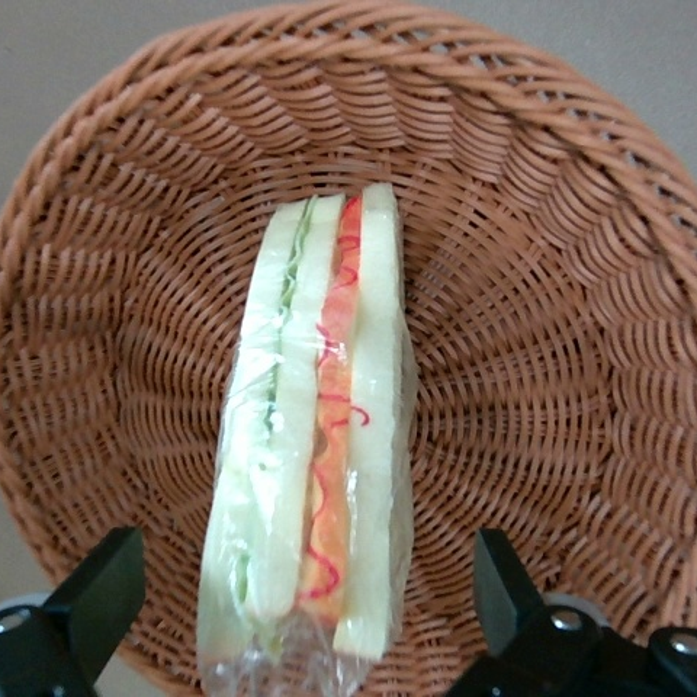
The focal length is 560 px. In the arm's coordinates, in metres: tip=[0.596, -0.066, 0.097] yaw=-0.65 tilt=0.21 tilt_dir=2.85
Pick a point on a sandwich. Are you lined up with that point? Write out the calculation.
Sandwich: at (315, 437)
Spot straight below the gripper: (313, 536)
Offset right in the picture ≈ 0.001 m
Offset up in the picture ≈ 0.030 m
Picture right, in the arm's axes = (cos(yaw), sin(yaw)) = (cos(-0.65), sin(-0.65)) = (0.796, -0.605)
Picture up, in the arm's axes = (-sin(yaw), cos(yaw)) = (0.605, 0.796)
Move = offset right · picture right + offset up · picture up = 0.001 · (0.796, -0.605) + 0.030 · (0.605, 0.796) = (0.019, 0.023) m
Target = tip + move = (0.596, -0.066) + (0.019, 0.023) = (0.615, -0.043) m
Length of the move = √(0.019² + 0.023²) = 0.030 m
Lined up (within 0.02 m)? 0.030 ≥ 0.02, so no
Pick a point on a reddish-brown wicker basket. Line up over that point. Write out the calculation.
Reddish-brown wicker basket: at (584, 262)
Spot straight below the gripper: (313, 536)
Offset right in the picture ≈ 0.083 m
Offset up in the picture ≈ 0.073 m
Picture right, in the arm's axes = (cos(yaw), sin(yaw)) = (cos(-0.65), sin(-0.65)) = (0.796, -0.605)
Picture up, in the arm's axes = (-sin(yaw), cos(yaw)) = (0.605, 0.796)
Move = offset right · picture right + offset up · picture up = 0.083 · (0.796, -0.605) + 0.073 · (0.605, 0.796) = (0.110, 0.008) m
Target = tip + move = (0.596, -0.066) + (0.110, 0.008) = (0.706, -0.058) m
Length of the move = √(0.110² + 0.008²) = 0.110 m
Lined up before the move (within 0.02 m)? 0.110 ≥ 0.02, so no
